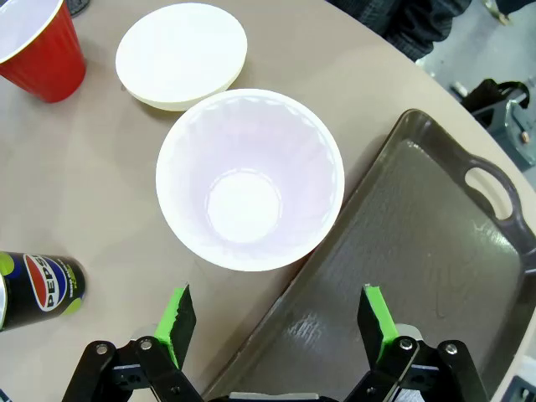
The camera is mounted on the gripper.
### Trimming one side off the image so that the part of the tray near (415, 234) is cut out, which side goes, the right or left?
right

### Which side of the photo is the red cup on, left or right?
left

